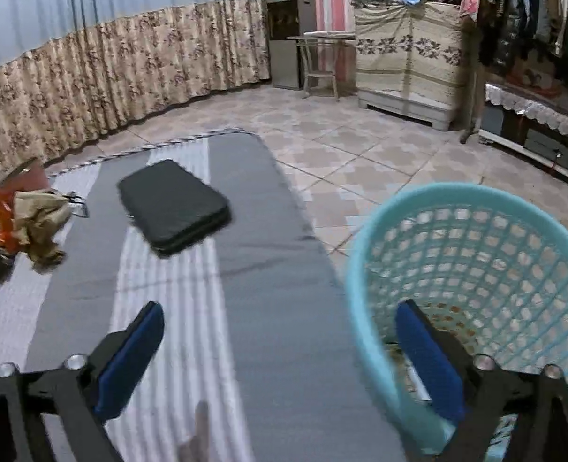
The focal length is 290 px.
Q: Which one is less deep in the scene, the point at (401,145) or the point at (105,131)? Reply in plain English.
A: Of the point at (401,145) and the point at (105,131), the lower depth value goes to the point at (401,145).
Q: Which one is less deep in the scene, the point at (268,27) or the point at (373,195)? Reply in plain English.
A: Of the point at (268,27) and the point at (373,195), the lower depth value goes to the point at (373,195).
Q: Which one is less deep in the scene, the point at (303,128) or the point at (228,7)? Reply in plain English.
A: Of the point at (303,128) and the point at (228,7), the lower depth value goes to the point at (303,128).
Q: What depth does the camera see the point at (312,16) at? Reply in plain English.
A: Relative to the camera, the point at (312,16) sits at a depth of 216 centimetres.
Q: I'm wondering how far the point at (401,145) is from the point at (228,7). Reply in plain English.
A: Measured point to point, the point at (228,7) and the point at (401,145) are 206 centimetres apart.
